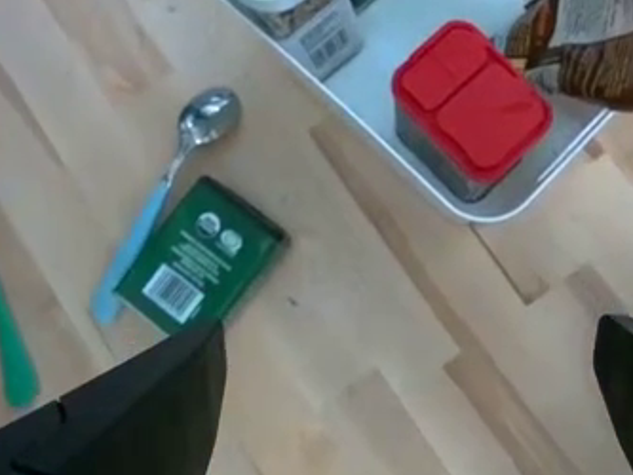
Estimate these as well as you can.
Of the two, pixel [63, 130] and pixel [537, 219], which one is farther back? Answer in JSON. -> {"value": "pixel [63, 130]"}
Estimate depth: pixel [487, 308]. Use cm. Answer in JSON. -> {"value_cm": 33.6}
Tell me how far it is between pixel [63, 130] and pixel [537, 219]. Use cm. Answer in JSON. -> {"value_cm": 28.6}
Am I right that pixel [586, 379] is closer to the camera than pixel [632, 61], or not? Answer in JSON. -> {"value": false}
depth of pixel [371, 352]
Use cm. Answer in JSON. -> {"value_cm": 34.3}
